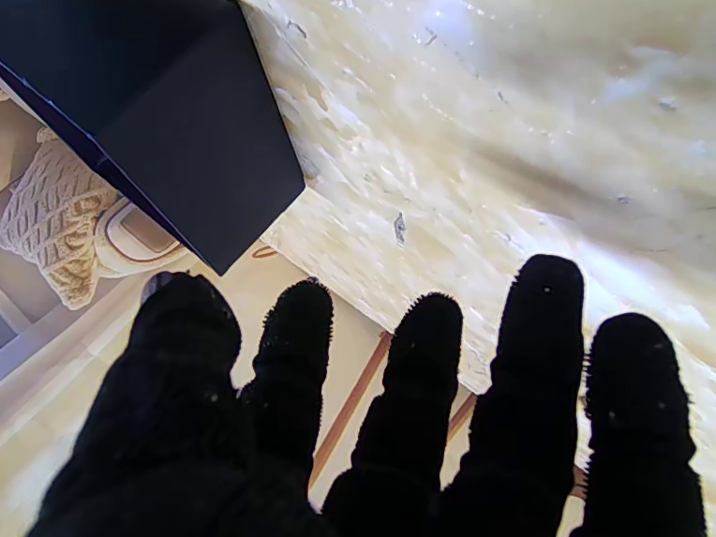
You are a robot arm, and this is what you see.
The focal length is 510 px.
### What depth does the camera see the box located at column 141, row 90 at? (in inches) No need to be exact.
7 in

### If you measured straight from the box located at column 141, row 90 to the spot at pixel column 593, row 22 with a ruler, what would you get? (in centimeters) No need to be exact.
15 cm

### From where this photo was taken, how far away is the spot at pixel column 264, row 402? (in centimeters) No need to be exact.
12 cm

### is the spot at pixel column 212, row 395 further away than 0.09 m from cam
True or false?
false

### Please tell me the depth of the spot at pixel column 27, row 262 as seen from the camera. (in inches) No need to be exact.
24 in

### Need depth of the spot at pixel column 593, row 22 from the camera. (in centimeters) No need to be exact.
11 cm

